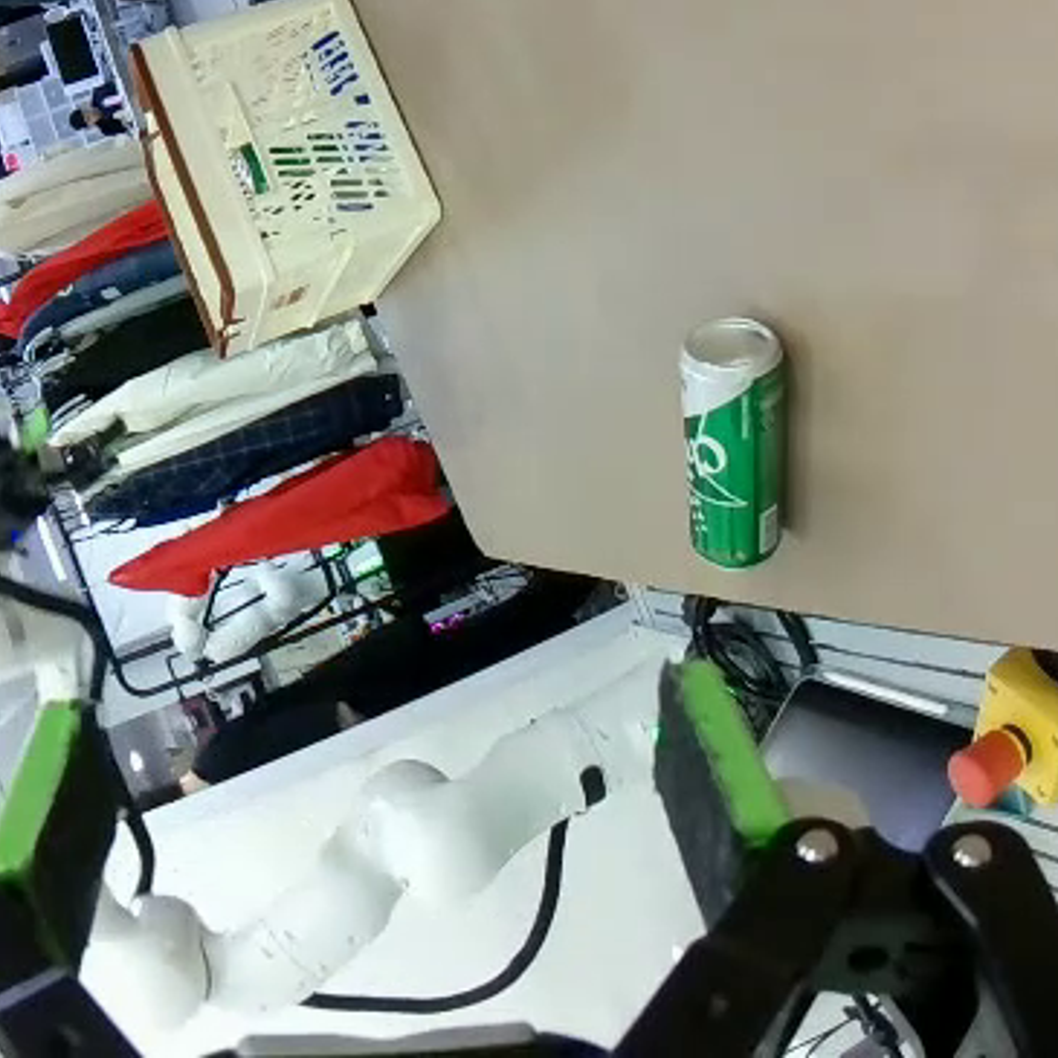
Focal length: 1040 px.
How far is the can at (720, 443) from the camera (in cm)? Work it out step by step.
True span: about 5.1 cm
Edges: (685, 443), (784, 443)
Span in the image = 784 - 685 = 99 px
Distance = focal length * true span / span in the image = 1040 * 5.1 / 99 = 53.6 cm
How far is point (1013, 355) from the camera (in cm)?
34.6
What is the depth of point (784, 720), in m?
0.824
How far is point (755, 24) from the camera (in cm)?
41.9
